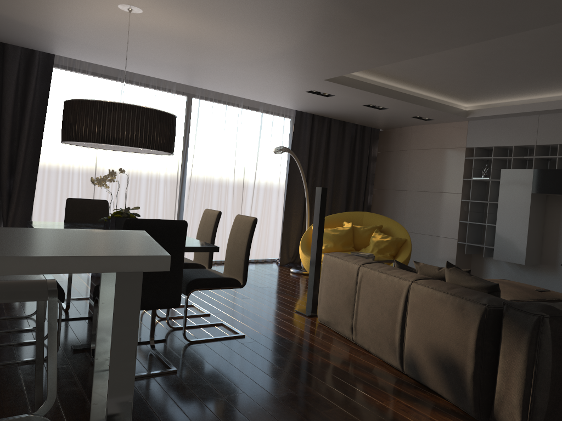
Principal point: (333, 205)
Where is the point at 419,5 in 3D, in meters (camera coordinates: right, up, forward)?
(0.57, 1.33, 3.21)

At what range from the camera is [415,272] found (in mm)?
3851

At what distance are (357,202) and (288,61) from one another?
445 centimetres

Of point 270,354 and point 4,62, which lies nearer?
point 270,354

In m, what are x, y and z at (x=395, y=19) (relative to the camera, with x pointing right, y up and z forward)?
(0.44, 1.35, 3.48)

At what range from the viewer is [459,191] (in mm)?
7339

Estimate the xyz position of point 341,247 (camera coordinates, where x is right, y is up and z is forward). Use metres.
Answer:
(0.09, -0.56, 6.47)

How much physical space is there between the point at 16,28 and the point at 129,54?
100cm

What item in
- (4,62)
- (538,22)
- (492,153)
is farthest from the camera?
(492,153)

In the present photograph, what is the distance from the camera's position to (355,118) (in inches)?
311

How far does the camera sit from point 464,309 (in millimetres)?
2803

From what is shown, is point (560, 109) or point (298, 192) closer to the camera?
point (560, 109)

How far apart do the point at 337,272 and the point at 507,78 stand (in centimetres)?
307

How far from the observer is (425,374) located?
10.0 feet

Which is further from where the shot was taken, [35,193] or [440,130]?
[440,130]

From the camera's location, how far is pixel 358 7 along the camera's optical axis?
10.9 feet

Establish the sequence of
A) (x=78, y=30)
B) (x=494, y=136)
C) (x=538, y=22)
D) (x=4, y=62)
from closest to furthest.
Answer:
(x=538, y=22) → (x=78, y=30) → (x=4, y=62) → (x=494, y=136)

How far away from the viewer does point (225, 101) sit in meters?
7.31

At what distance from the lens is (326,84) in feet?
18.6

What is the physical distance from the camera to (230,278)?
12.4ft

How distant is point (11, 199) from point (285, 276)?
3442mm

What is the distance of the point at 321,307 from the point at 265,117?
4.33 meters

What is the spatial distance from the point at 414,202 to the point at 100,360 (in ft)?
22.1
